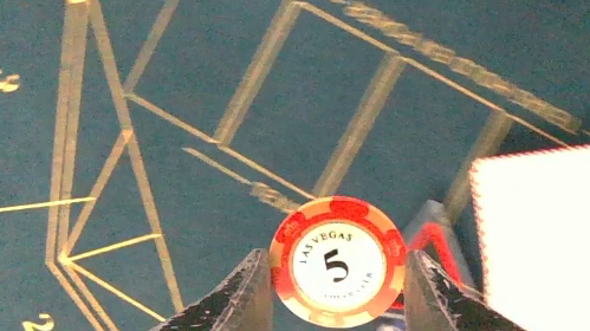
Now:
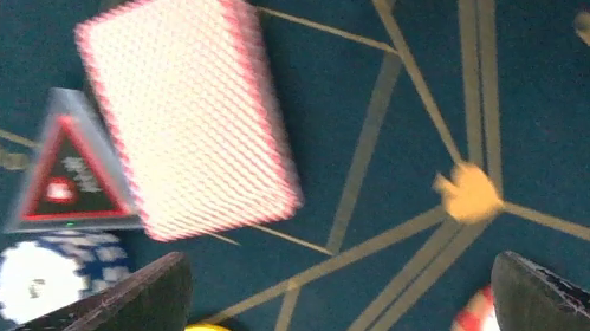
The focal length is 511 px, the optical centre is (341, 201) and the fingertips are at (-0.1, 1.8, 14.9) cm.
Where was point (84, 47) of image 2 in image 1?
[473, 176]
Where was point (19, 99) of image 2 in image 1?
[378, 197]
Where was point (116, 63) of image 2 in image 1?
[497, 194]
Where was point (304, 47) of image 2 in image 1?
out of view
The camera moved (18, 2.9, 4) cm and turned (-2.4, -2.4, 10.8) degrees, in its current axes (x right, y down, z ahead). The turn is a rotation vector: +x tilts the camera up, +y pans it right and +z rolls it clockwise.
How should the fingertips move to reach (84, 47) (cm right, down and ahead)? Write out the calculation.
In image 1: (473, 176)
Lens distortion: small
With the camera's turn undone = (473, 176) rotated by (2.4, 2.4, -10.8) degrees = (487, 127)
Disparity in x = 487 - 84 = 403 px
Pixels from centre = 487 - 341 = 146 px
Depth = (focal length * move right - pixels from centre * move ahead) / disparity = (511 * 18 - 146 * 4) / 403 = (9198 - 584) / 403 = 8614 / 403 = 21.4 cm
Right of the camera = (x - centre x) * depth / focal length = (84 - 341) * 21.4 / 511 = -10.8 cm
Down from the camera = (y - centre y) * depth / focal length = (47 - 201) * 21.4 / 511 = -6.4 cm
From the fingertips = (right, down, depth) - fingertips = (-10.8, -6.4, 21.4) - (-0.1, 1.8, 14.9) = (-10.7, -8.2, 6.5) cm
Between the fingers? no
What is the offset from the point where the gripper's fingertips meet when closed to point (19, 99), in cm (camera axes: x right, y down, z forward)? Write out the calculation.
In image 1: (378, 197)
Lens distortion: small
With the camera's turn undone = (378, 197) rotated by (2.4, 2.4, -10.8) degrees = (396, 167)
Disparity in x = 396 - 19 = 377 px
Pixels from centre = 396 - 341 = 55 px
Depth = (focal length * move right - pixels from centre * move ahead) / disparity = (511 * 18 - 55 * 4) / 377 = (9198 - 220) / 377 = 8978 / 377 = 23.8 cm
Right of the camera ~ -15.2 cm
Down from the camera ~ -4.8 cm
From the fingertips = (right, down, depth) - fingertips = (-15.2, -4.8, 23.8) - (-0.1, 1.8, 14.9) = (-15.1, -6.6, 8.9) cm
Between the fingers? no
